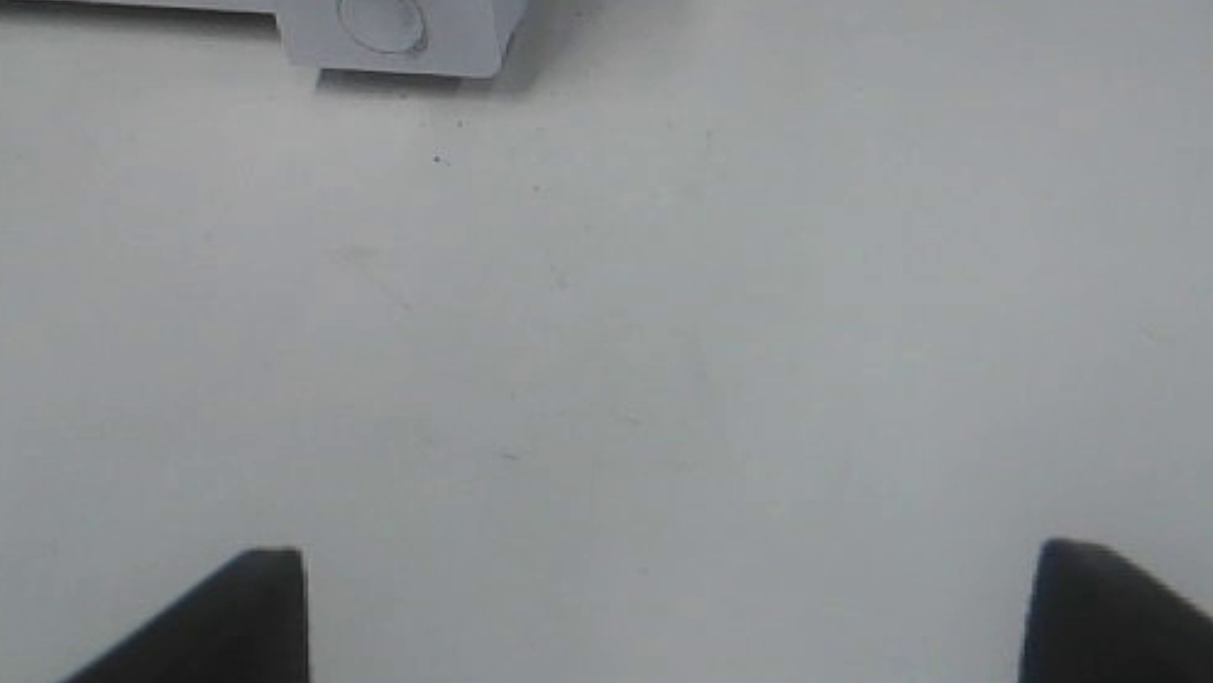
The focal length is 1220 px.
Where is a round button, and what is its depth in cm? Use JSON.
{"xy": [377, 13], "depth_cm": 50.5}
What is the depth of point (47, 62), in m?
0.558
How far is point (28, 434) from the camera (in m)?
0.428
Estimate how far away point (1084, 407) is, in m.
0.434
